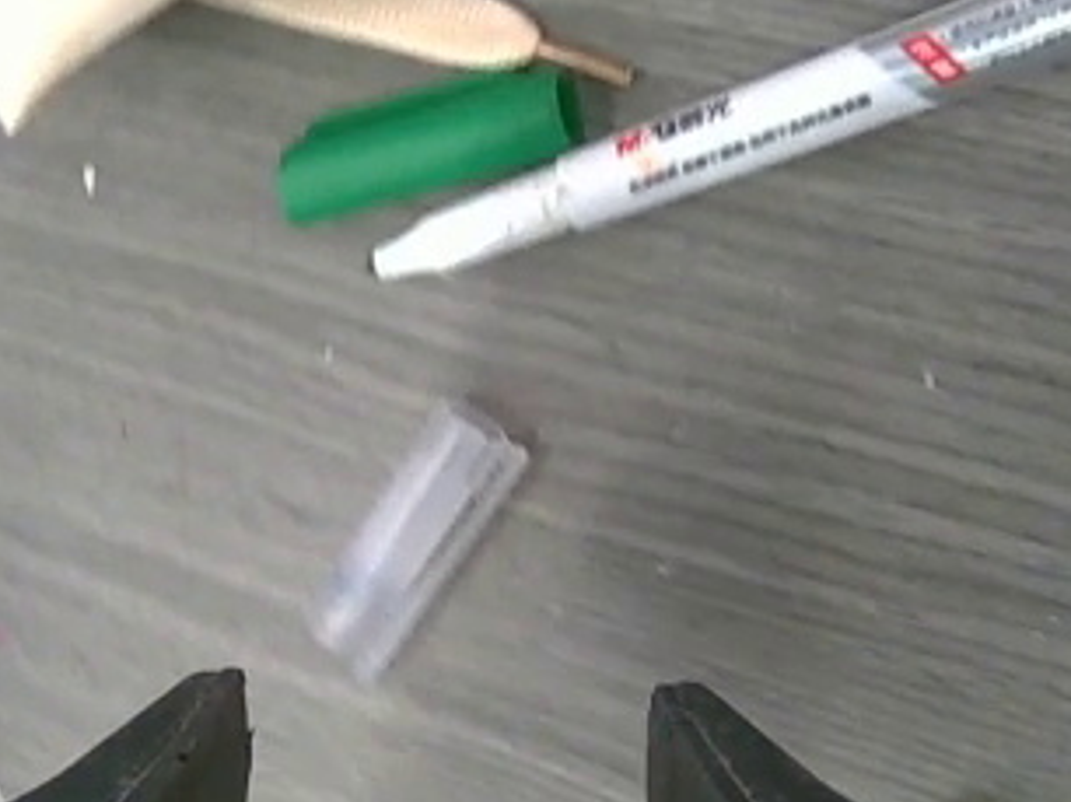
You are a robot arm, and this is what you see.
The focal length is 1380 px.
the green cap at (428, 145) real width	14 millimeters.
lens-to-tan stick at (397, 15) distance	186 millimeters.
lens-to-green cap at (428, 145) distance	182 millimeters.
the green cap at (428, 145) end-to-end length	42 millimeters.
